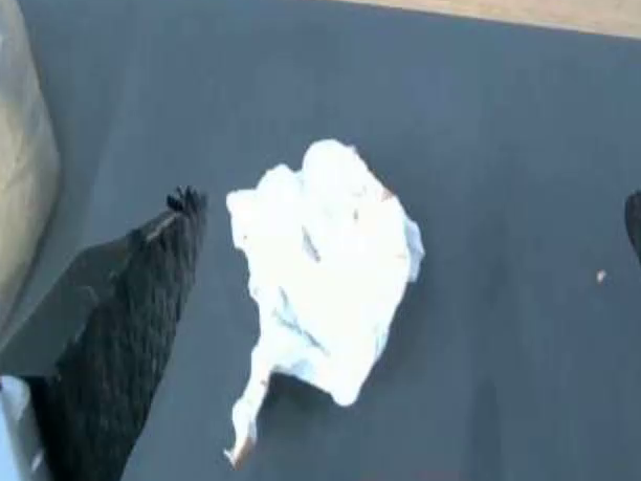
Where in the image do you see a tissue, and how far from the camera (in millimetres)? Not visible? Then just say absent.
<319, 280>, 142 millimetres
Range to the point at <76, 204>?
Approx. 173 millimetres
